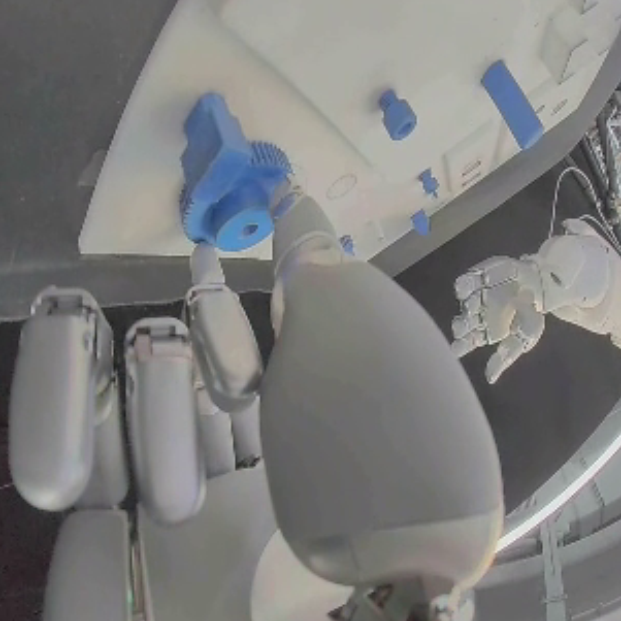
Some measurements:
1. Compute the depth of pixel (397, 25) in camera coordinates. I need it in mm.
72 mm.
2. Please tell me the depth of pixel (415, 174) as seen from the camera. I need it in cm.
The depth is 22.5 cm.
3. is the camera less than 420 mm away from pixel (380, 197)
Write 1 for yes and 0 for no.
1
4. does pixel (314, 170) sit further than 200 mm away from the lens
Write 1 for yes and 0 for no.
0
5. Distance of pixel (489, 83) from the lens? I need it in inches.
The depth is 4.3 in.
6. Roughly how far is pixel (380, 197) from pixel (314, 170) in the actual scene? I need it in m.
roughly 0.104 m
